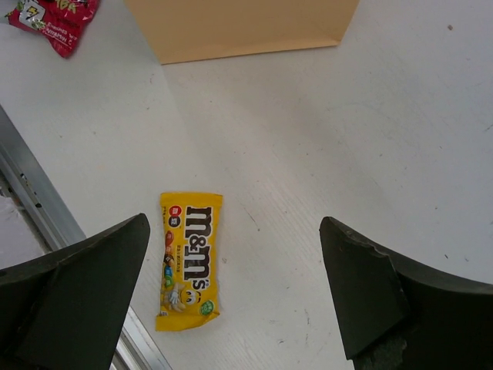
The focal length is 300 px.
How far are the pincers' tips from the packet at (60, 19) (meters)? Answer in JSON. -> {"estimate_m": 0.347}
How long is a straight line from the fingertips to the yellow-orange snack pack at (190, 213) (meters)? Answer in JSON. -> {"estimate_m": 0.162}
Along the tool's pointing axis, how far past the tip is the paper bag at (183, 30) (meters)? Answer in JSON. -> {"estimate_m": 0.222}
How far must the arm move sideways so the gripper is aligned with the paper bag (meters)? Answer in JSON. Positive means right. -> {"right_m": -0.057}
